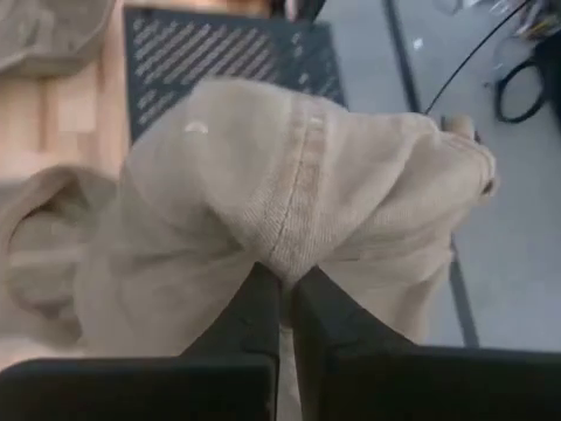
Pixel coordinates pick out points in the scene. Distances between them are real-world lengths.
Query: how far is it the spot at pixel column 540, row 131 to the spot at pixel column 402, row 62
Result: 32 in.
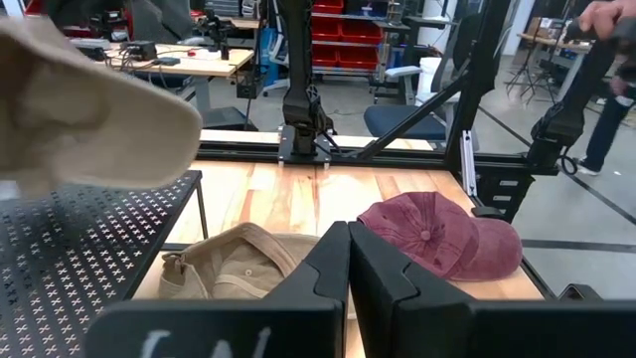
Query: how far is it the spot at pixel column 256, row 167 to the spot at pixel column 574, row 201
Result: 110 in.
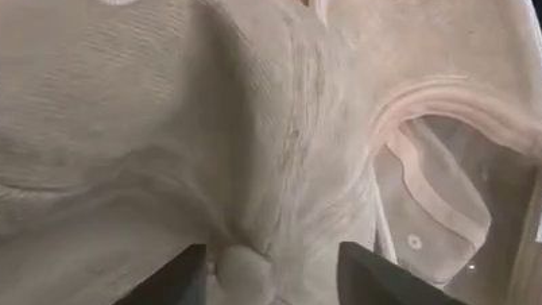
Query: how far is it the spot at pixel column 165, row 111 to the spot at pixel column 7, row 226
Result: 2 in.
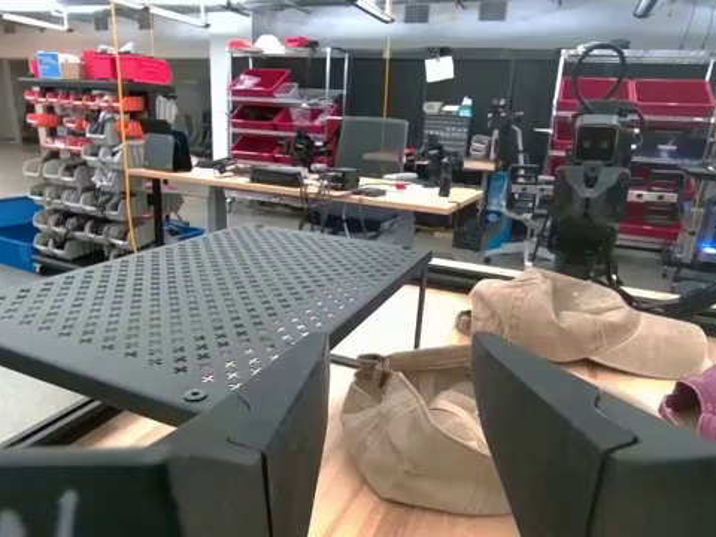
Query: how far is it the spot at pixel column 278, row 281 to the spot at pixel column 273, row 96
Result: 210 in.
